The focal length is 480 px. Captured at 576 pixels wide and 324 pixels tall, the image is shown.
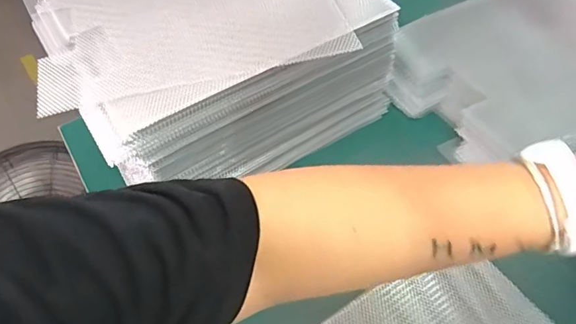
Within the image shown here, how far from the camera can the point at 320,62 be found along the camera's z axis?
1.636 ft

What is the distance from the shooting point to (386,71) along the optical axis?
0.619 meters

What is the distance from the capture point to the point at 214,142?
0.504 metres

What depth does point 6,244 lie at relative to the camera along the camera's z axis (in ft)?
0.696

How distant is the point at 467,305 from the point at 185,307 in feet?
1.175

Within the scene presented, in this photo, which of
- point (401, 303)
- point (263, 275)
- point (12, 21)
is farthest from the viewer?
point (12, 21)

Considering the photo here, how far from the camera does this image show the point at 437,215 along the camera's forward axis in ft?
1.022

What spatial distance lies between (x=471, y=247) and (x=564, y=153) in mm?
82

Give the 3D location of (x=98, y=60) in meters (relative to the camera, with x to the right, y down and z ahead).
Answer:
(-0.199, -0.106, 0.477)

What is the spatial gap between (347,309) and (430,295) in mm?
88

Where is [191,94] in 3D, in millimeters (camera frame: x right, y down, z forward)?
(-92, -64, 439)

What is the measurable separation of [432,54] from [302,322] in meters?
0.376

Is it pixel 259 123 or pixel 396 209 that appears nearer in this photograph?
pixel 396 209

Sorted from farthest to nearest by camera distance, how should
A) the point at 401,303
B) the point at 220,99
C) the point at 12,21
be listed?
the point at 12,21, the point at 401,303, the point at 220,99

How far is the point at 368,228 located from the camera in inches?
12.30

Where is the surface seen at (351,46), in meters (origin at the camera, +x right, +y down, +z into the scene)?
(0.063, -0.119, 0.498)

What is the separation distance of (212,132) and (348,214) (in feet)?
0.726

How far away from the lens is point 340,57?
522 millimetres

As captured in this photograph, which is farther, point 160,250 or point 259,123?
point 259,123

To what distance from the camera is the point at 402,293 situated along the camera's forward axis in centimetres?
52.1

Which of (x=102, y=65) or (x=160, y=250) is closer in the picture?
(x=160, y=250)

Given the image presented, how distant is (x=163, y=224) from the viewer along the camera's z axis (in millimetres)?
261

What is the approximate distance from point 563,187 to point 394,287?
0.808 feet
